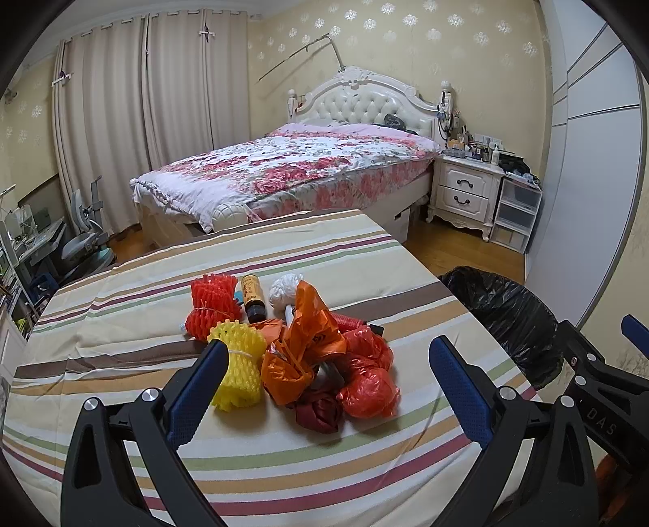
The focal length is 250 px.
Q1. From the camera, how far is pixel (191,335) in millimetres? Format: JSON
A1. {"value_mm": 224}

Q2. From this vantage point, how far off is pixel (366,403) in millimetres? Format: JSON
A2. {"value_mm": 160}

Q3. Please report how much more distance separates the camera from pixel (390,282) than from pixel (192,455). [millimetres] Format: JSON
A3. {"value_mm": 166}

Q4. For this image, determine the depth of pixel (331,160). [millimetres] Format: JSON
A4. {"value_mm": 941}

Q5. what depth is pixel (411,75) at
[millimetres] Format: JSON
A5. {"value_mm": 1616}

